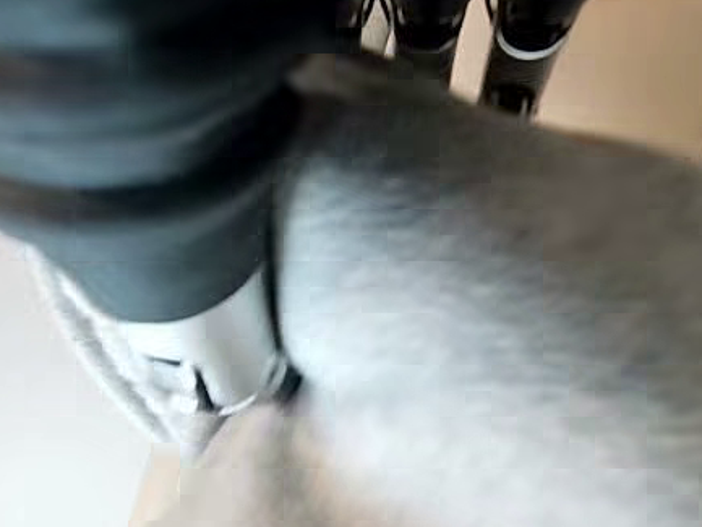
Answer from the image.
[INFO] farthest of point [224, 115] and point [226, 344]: point [226, 344]
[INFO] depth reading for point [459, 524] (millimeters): 82
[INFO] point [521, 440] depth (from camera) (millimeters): 80
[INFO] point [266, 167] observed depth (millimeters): 75
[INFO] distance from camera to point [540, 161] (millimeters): 86
